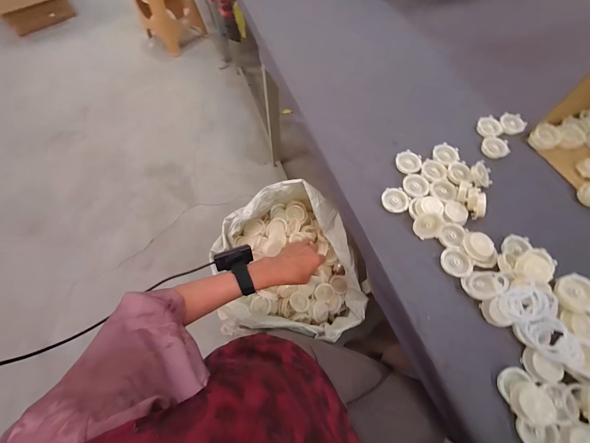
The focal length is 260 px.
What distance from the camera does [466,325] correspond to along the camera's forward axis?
0.473 metres

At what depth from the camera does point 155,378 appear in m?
0.232

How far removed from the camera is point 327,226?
72.4 centimetres

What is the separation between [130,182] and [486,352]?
1654mm

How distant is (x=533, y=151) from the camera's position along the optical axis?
627mm

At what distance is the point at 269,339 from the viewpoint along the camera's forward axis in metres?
0.526

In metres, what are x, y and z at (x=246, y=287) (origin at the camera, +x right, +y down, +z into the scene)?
(-0.083, 0.112, 0.435)

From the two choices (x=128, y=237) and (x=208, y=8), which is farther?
(x=208, y=8)

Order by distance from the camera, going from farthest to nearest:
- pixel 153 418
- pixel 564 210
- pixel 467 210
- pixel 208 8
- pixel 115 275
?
1. pixel 208 8
2. pixel 115 275
3. pixel 564 210
4. pixel 467 210
5. pixel 153 418

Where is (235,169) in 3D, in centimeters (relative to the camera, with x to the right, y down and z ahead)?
(-34.2, -29.8, 146.9)

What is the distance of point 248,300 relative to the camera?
0.693 meters

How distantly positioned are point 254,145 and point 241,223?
94.6cm

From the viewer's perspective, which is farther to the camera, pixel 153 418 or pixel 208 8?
pixel 208 8

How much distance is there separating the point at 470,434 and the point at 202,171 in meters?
1.465

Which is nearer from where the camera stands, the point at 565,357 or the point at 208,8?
the point at 565,357

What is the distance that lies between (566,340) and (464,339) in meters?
0.150

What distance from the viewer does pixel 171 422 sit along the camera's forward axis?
0.566 ft

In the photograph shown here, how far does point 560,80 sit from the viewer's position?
896 millimetres

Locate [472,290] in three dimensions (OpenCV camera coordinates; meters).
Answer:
(0.332, 0.129, 0.480)

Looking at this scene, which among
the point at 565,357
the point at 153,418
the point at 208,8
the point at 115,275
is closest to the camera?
the point at 153,418

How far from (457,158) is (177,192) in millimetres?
1291

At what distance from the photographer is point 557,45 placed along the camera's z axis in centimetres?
91.3

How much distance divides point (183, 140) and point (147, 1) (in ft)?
3.499
